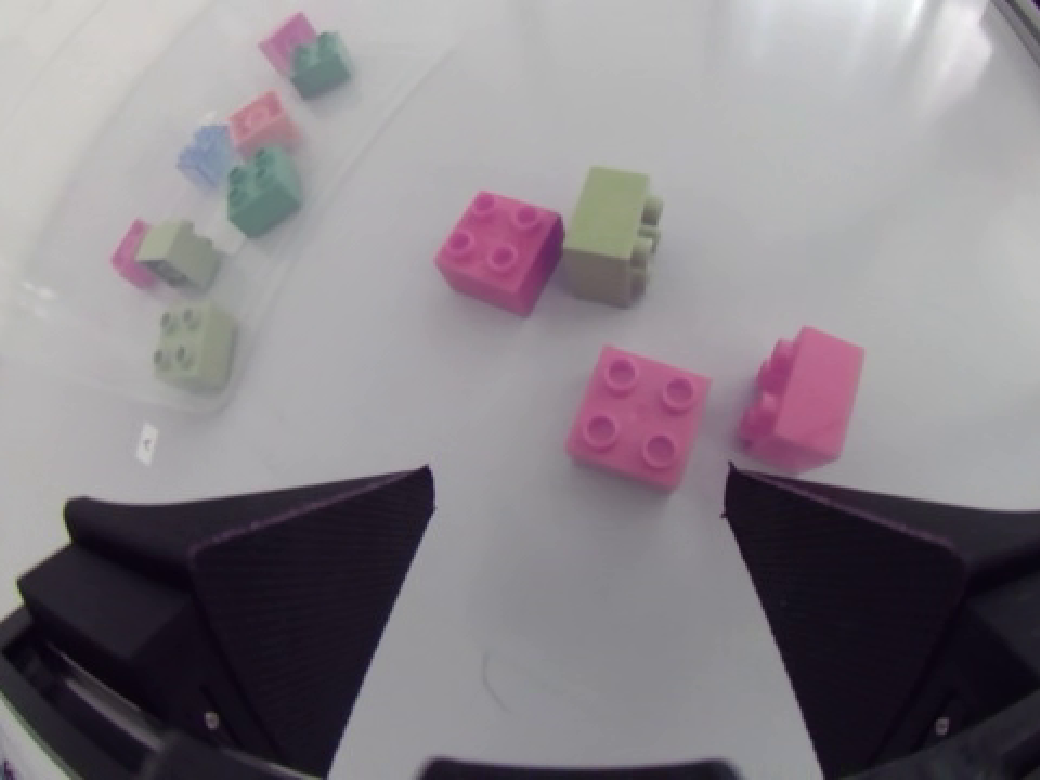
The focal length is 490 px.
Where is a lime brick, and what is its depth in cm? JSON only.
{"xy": [614, 232], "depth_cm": 13.4}
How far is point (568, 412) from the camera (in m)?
0.15
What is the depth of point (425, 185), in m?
0.19
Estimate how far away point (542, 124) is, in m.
0.19
